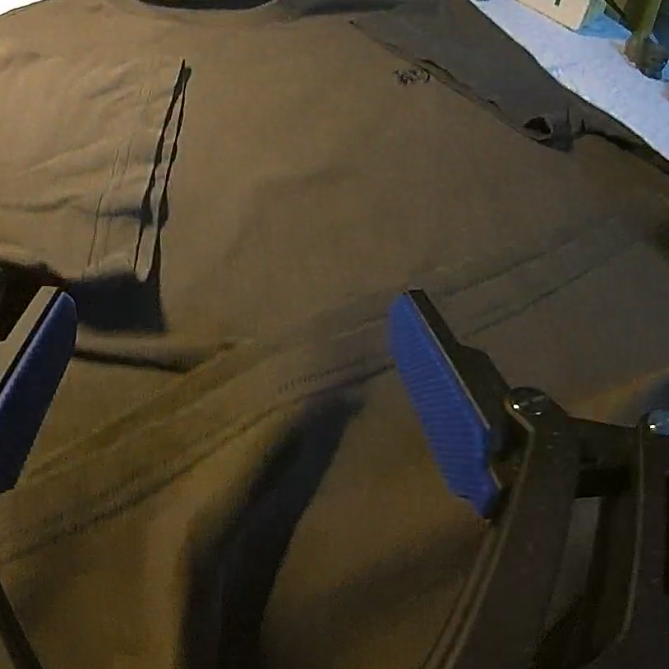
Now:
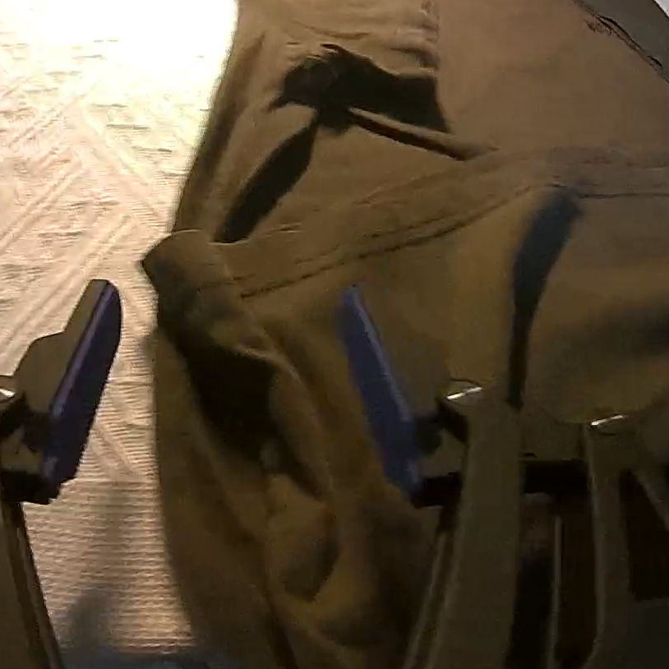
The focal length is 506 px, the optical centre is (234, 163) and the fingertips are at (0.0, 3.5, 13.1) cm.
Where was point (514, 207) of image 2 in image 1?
[240, 447]
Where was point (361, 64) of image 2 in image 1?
[34, 273]
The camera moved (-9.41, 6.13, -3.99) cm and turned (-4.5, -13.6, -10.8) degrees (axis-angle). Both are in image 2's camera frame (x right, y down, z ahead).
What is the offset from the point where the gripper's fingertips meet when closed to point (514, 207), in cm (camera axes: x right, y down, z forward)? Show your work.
Match in image 1: (240, 447)
Lens distortion: too large to triangulate
Depth ≈ 18.3 cm
Right of the camera ≈ 11.4 cm
Down from the camera ≈ 1.8 cm
Offset = (right, down, depth) - fingertips = (11.4, 1.8, 18.3) - (0.0, 3.5, 13.1) = (11.4, -1.7, 5.2) cm
Would closing now pinch that exact spot? no
